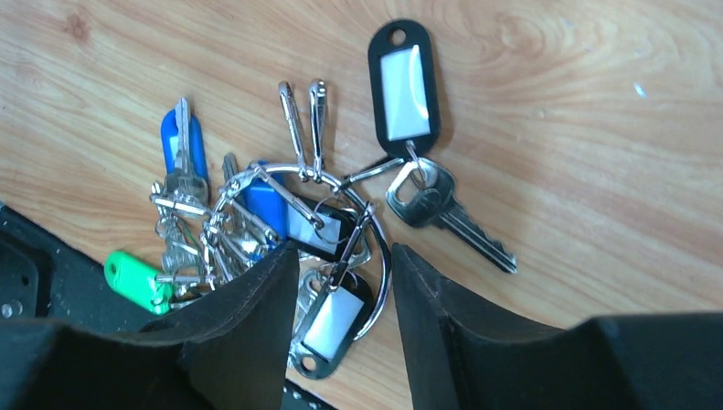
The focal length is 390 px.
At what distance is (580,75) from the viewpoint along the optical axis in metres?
0.121

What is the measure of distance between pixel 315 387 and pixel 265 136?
0.113 m

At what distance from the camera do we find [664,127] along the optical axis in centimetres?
11.7

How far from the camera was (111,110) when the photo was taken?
18.8 centimetres

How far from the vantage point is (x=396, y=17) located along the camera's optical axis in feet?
0.448

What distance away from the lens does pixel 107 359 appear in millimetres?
40

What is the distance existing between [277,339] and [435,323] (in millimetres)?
45

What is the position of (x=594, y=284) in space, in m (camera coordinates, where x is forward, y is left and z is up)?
(0.131, -0.077, -0.026)

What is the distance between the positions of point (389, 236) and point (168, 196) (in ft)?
0.340

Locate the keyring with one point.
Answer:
(388, 263)

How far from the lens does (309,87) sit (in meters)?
0.150

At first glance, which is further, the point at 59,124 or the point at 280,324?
the point at 59,124

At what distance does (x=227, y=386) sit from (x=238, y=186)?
10.8 centimetres

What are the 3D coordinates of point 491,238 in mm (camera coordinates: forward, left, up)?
(139, -46, -12)

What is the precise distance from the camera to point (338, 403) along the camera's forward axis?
0.571ft

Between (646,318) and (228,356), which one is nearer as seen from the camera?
(646,318)

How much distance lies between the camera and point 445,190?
0.138 metres

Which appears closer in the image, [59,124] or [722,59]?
[722,59]
